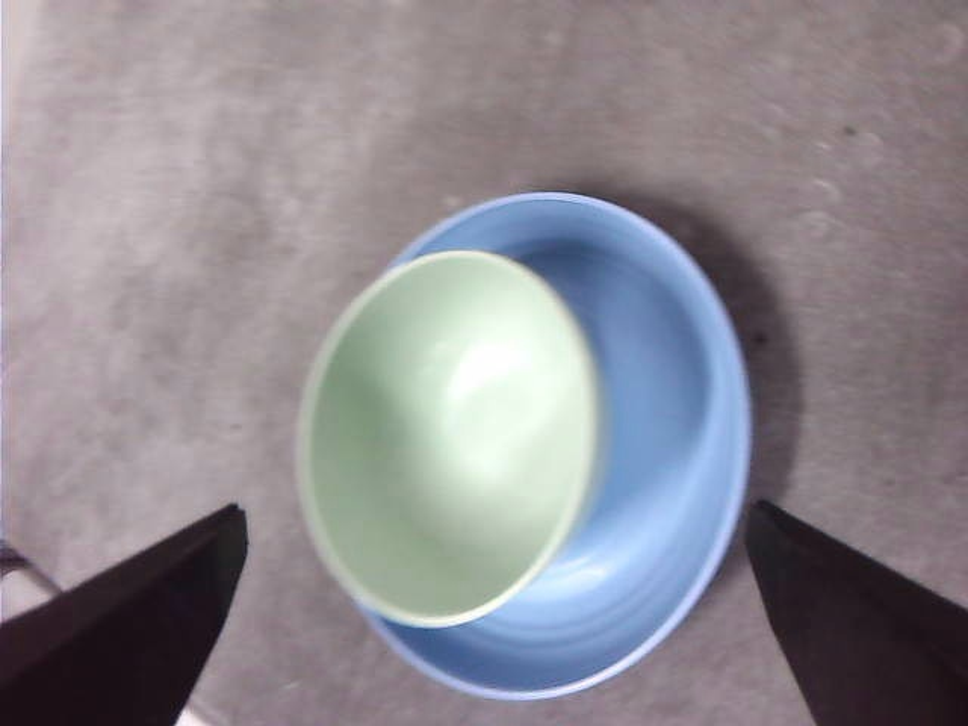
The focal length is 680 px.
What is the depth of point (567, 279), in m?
0.304
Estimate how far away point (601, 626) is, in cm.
26.4
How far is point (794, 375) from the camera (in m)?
0.247
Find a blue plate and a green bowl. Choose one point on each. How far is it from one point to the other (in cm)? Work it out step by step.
Blue plate: pixel (640, 563), depth ≈ 26.2 cm
Green bowl: pixel (448, 416), depth ≈ 31.8 cm
Difference in the image plane ≈ 9.3 cm
Depth difference = 31.8 − 26.2 = 5.6 cm
Distance = √(difference in the image plane² + depth difference²) = √(9.3² + 5.6²) = 10.9 cm
